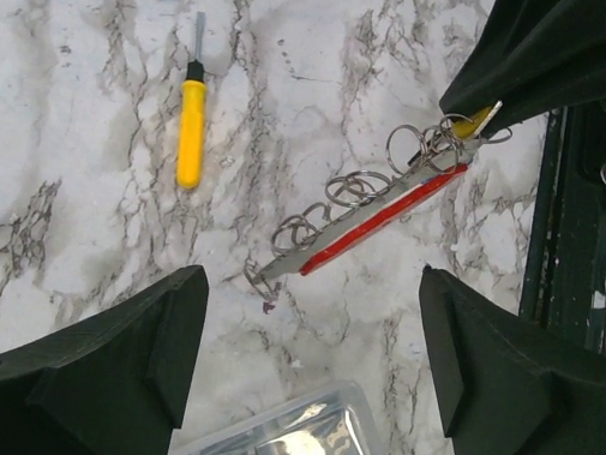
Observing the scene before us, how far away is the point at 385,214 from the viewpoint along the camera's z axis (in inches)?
7.92

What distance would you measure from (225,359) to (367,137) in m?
0.21

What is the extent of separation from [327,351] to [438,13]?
34.4 cm

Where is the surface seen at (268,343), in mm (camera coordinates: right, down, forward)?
(-25, 84, 342)

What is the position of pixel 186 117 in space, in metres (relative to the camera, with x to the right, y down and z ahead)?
(-0.086, -0.082, 0.353)

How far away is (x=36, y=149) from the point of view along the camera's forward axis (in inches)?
13.32

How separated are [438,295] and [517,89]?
0.08 metres

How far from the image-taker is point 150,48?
37.6cm

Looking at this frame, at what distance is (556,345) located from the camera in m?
0.08

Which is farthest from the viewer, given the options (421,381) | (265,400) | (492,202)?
(492,202)

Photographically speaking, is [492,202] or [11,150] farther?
[492,202]

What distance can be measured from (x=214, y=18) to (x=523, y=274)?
348 mm

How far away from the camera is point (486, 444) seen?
0.294ft

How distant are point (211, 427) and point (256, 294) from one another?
3.70 inches

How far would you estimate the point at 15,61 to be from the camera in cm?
34.9

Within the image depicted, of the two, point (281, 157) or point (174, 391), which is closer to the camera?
point (174, 391)

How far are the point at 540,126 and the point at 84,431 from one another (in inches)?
19.03

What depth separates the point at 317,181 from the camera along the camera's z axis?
38.2 cm

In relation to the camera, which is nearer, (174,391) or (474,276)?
(174,391)

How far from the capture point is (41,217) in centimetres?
32.9

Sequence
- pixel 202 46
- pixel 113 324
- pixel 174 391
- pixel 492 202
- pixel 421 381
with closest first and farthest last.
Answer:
pixel 113 324 → pixel 174 391 → pixel 421 381 → pixel 202 46 → pixel 492 202

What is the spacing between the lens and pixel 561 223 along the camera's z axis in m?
0.43

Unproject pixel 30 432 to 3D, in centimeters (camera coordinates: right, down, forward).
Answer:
(-3.8, 2.8, 6.8)
